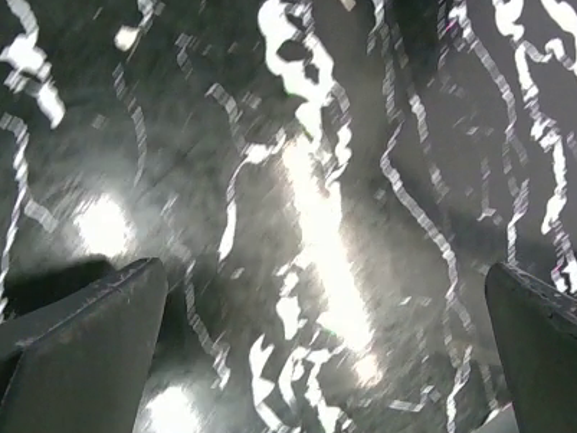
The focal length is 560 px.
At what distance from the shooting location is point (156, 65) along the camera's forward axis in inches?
7.48

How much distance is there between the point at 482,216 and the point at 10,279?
194 millimetres

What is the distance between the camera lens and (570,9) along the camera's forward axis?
295 mm

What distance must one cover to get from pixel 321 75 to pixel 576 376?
15.6 cm

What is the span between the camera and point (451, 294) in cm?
24.6

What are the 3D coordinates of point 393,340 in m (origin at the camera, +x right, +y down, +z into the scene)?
(0.044, 0.051, 0.231)

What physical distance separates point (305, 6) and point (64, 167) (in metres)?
0.109

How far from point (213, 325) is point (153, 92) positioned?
0.081 metres

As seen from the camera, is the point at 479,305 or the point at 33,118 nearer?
the point at 33,118

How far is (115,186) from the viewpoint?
0.600ft

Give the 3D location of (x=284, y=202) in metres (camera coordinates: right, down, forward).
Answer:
(-0.001, -0.005, 0.210)

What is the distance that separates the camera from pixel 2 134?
0.169 metres

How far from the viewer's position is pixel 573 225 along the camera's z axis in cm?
28.8

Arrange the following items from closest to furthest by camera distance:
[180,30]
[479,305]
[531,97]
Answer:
1. [180,30]
2. [479,305]
3. [531,97]

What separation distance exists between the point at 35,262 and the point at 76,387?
0.080 metres

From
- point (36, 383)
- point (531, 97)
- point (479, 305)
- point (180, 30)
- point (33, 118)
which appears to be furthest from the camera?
point (531, 97)

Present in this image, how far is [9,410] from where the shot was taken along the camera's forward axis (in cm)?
8.3

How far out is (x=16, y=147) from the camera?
170 millimetres

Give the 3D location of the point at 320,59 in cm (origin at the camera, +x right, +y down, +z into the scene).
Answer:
(1.3, -6.2, 22.0)

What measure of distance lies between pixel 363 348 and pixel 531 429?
0.111 m

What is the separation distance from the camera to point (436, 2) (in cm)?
24.9

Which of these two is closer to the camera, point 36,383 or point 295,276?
point 36,383

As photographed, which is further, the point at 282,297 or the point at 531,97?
the point at 531,97
